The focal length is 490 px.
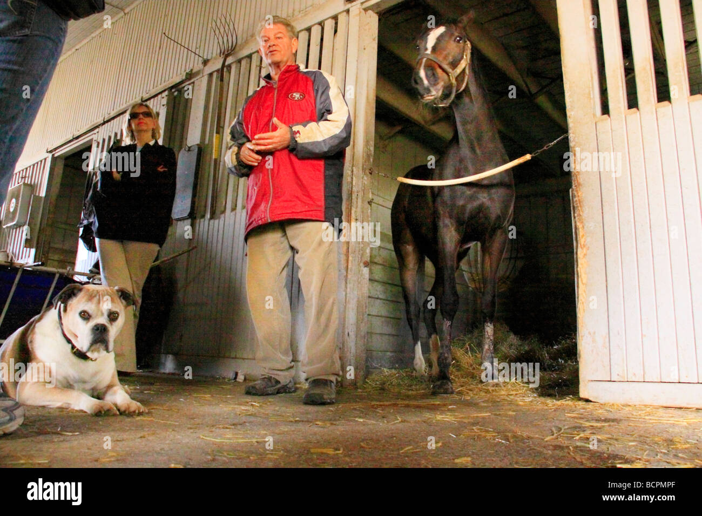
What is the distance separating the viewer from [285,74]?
2.62m

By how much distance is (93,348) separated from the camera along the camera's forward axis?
1811 millimetres

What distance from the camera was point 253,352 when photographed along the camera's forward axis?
354 centimetres

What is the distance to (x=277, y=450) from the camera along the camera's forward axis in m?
1.14

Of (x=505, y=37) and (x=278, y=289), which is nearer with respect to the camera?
(x=278, y=289)

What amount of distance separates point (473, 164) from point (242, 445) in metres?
2.26

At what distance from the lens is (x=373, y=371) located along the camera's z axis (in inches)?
158

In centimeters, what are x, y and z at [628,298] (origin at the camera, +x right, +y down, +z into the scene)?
(124, 18, 219)

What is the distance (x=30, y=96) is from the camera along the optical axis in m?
1.24

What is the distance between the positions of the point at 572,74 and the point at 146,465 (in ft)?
8.50

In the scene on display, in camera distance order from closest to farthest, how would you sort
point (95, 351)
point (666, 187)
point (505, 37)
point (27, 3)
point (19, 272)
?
point (27, 3), point (95, 351), point (666, 187), point (19, 272), point (505, 37)

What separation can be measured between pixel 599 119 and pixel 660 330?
105cm

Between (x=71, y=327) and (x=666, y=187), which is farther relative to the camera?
(x=666, y=187)

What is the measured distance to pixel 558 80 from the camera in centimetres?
532

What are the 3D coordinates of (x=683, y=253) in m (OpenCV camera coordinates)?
(1.41, -0.02, 2.08)

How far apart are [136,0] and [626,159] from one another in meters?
6.32

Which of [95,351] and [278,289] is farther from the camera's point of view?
[278,289]

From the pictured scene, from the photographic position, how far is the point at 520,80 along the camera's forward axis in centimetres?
523

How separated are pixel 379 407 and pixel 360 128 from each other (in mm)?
1964

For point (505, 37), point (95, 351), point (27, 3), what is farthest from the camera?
point (505, 37)

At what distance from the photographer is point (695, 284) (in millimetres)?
2033

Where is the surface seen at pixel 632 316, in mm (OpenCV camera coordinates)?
(1242, 259, 2162)

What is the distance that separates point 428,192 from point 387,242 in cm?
206
